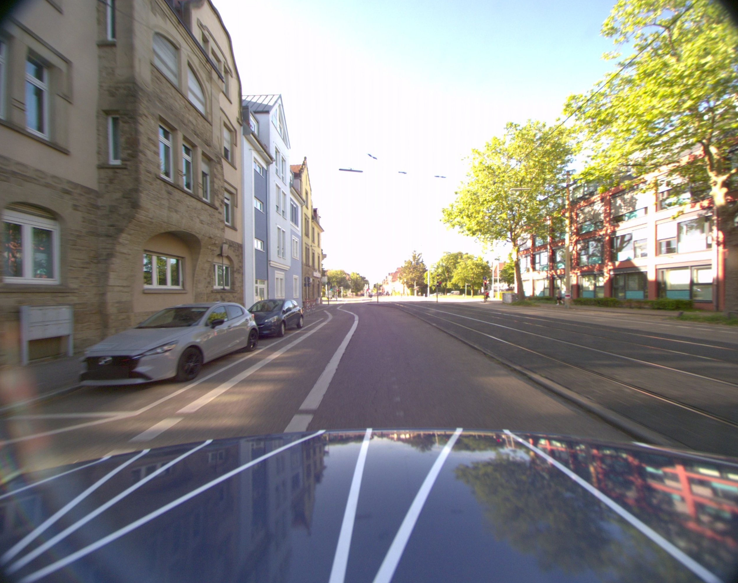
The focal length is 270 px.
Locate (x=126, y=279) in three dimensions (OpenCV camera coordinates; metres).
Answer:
(-7.58, -0.37, 8.32)

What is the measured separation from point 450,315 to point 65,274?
15588mm

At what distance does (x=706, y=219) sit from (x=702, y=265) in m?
2.86

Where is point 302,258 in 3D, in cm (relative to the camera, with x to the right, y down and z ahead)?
(-735, -362, 2939)

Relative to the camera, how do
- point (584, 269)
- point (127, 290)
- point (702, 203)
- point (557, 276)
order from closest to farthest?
point (127, 290)
point (702, 203)
point (584, 269)
point (557, 276)

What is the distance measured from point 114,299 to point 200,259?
3916mm

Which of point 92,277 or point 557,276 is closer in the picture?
point 92,277

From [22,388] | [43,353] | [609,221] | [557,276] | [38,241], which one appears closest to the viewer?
[22,388]

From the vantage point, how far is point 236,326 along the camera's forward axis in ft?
22.9

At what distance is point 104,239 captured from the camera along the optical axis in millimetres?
7639

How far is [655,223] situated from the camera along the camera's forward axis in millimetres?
19550

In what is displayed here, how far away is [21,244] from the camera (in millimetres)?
6291

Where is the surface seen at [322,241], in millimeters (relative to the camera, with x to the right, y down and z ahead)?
(-7252, -7746, 41459)

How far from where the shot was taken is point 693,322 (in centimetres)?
1242

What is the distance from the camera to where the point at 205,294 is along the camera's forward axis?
1266 centimetres

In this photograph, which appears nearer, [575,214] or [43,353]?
[43,353]

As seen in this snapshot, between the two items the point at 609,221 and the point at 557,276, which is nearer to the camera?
the point at 609,221

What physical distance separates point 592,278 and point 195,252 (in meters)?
32.6

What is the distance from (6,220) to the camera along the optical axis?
6.03m

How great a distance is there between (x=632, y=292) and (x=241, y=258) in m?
29.7

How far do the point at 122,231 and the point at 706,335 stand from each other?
18704mm

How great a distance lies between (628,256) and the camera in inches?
861

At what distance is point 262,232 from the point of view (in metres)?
18.7
